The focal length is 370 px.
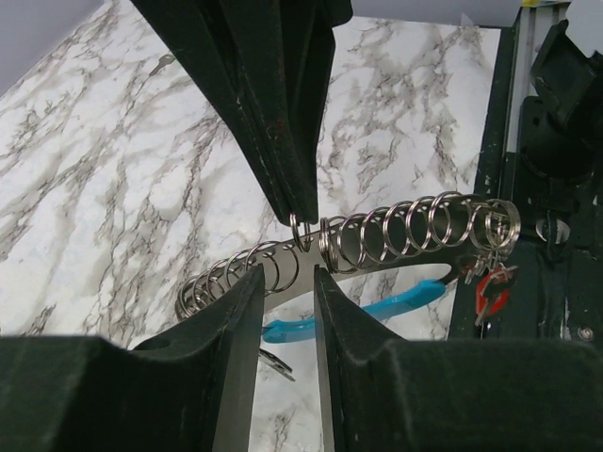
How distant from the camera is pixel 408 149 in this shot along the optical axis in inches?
16.99

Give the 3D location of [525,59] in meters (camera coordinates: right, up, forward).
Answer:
(0.296, 0.228, 0.488)

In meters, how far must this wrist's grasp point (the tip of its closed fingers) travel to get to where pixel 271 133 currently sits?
0.059

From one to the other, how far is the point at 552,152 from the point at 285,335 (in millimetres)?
316

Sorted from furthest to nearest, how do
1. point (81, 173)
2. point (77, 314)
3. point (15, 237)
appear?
point (81, 173)
point (15, 237)
point (77, 314)

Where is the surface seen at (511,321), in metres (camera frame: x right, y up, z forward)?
(0.182, -0.080, 0.321)

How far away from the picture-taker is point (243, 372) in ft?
0.329

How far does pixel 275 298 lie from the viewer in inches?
6.32

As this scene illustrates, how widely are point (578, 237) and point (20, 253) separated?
1.932 ft

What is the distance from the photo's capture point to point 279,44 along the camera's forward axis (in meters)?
0.102

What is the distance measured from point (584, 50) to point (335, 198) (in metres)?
0.241

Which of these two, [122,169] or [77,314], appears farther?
[122,169]

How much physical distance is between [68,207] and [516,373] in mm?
513

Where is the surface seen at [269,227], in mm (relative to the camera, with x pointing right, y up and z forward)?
(-37, 3, 397)

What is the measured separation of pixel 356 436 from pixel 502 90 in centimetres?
52.1

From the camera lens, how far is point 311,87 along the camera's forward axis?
5.55 inches

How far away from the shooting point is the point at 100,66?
0.592m

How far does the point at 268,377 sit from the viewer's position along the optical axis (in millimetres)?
318

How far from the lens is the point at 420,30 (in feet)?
1.790

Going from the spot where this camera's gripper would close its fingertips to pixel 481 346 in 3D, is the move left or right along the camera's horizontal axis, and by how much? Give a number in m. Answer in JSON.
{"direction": "right", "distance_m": 0.023}

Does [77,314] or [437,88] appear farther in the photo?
[437,88]

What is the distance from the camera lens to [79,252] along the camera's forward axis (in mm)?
408

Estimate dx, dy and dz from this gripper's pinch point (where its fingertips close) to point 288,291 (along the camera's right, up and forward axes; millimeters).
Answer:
(0, -8, 10)

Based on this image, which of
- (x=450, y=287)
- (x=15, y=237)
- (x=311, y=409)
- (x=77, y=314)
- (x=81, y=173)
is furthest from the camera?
(x=81, y=173)

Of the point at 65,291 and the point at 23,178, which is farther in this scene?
the point at 23,178

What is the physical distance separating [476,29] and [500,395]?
0.634 meters

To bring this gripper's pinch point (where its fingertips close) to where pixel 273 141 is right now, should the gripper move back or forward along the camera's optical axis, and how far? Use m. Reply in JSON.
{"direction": "back", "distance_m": 0.031}
